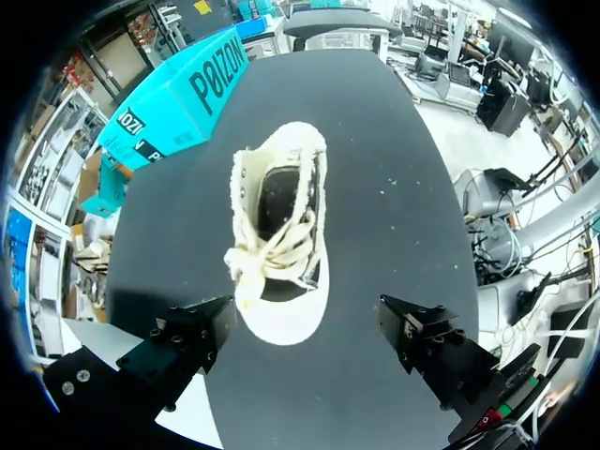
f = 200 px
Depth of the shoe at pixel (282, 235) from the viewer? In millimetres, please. 148
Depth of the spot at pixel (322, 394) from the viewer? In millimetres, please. 168
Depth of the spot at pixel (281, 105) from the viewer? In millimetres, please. 330
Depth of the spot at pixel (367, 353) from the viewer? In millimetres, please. 179
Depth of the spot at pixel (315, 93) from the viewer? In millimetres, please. 333
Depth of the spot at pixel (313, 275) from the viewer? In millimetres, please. 167
